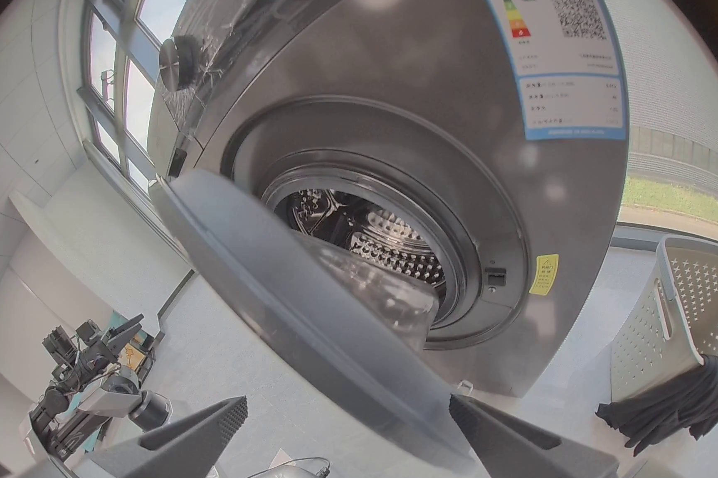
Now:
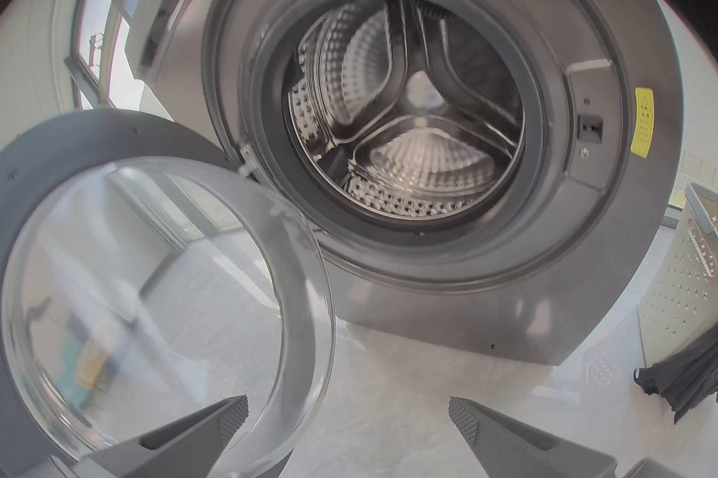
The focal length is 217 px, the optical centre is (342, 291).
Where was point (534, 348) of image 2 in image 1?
[492, 385]
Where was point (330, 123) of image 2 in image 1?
[331, 190]
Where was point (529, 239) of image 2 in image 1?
[463, 325]
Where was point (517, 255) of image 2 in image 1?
[458, 332]
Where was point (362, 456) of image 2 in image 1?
[361, 460]
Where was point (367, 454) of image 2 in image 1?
[364, 458]
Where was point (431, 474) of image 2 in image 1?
[411, 475]
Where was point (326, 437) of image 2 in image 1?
[334, 444]
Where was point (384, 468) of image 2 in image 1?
[376, 469]
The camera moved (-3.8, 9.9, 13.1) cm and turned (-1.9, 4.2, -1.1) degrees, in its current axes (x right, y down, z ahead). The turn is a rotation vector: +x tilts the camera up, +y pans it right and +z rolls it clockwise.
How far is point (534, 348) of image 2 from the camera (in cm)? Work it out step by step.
In image 1: (492, 385)
Lens distortion: too large to triangulate
Depth ≈ 29.3 cm
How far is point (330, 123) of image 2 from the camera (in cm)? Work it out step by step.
In image 1: (331, 190)
Lens distortion: too large to triangulate
Depth ≈ 44.8 cm
